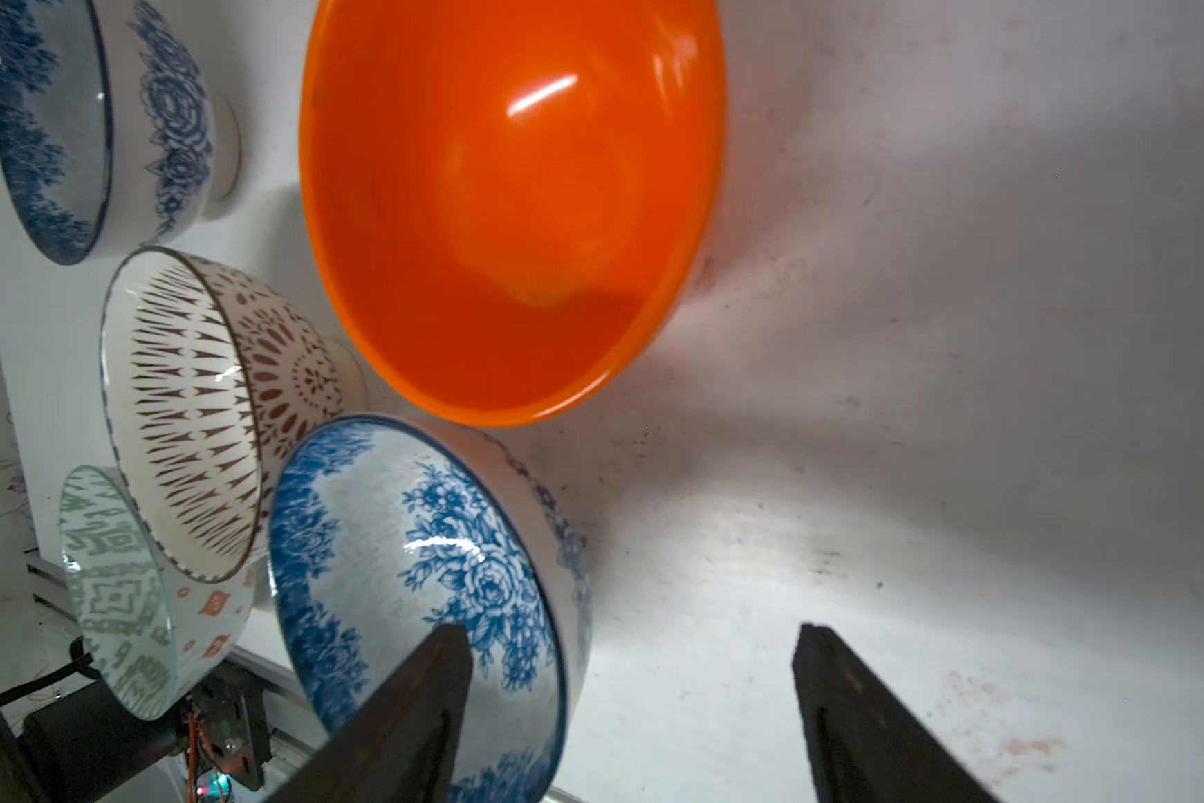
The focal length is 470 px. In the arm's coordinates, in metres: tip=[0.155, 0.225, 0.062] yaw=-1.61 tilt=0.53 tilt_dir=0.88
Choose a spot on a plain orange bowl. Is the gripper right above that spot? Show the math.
Plain orange bowl: pixel (516, 106)
Going straight down, the gripper lands at: (703, 531)
Gap right in the picture: about -0.053 m
Gap up in the picture: about 0.118 m
Picture right, in the arm's axes = (cos(yaw), sin(yaw)) = (cos(-1.61), sin(-1.61)) = (-0.039, -0.999)
Picture up, in the arm's axes = (-sin(yaw), cos(yaw)) = (0.999, -0.039)
Move = gap right * picture right + gap up * picture up = -0.053 * (-0.039, -0.999) + 0.118 * (0.999, -0.039) = (0.120, 0.048) m
Goal = tip + move = (0.155, 0.225) + (0.120, 0.048) = (0.275, 0.273) m
Distance to move = sqrt(0.120^2 + 0.048^2) = 0.129 m
Lined up (within 0.02 m)? 0.129 >= 0.02, so no
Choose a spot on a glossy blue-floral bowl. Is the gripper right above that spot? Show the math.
Glossy blue-floral bowl: pixel (419, 533)
Going straight down, the gripper lands at: (703, 531)
Gap right in the picture: about -0.106 m
Gap up in the picture: about -0.015 m
Picture right, in the arm's axes = (cos(yaw), sin(yaw)) = (cos(-1.61), sin(-1.61)) = (-0.039, -0.999)
Picture up, in the arm's axes = (-sin(yaw), cos(yaw)) = (0.999, -0.039)
Move = gap right * picture right + gap up * picture up = -0.106 * (-0.039, -0.999) + (-0.015) * (0.999, -0.039) = (-0.011, 0.106) m
Goal = tip + move = (0.155, 0.225) + (-0.011, 0.106) = (0.144, 0.331) m
Distance to move = sqrt((-0.011)^2 + 0.106^2) = 0.107 m
Lined up (within 0.02 m)? 0.107 >= 0.02, so no
